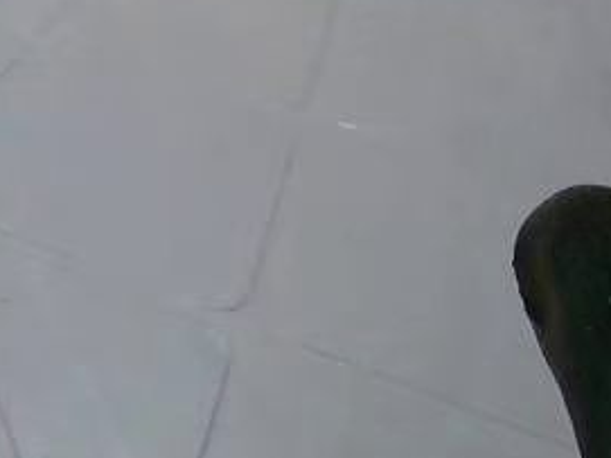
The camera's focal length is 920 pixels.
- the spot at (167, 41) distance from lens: 0.36 m.
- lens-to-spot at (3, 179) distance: 0.27 m.
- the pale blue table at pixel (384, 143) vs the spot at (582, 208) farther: The pale blue table at pixel (384, 143).
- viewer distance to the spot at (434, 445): 0.22 m.
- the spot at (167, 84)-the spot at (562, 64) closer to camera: The spot at (167, 84).
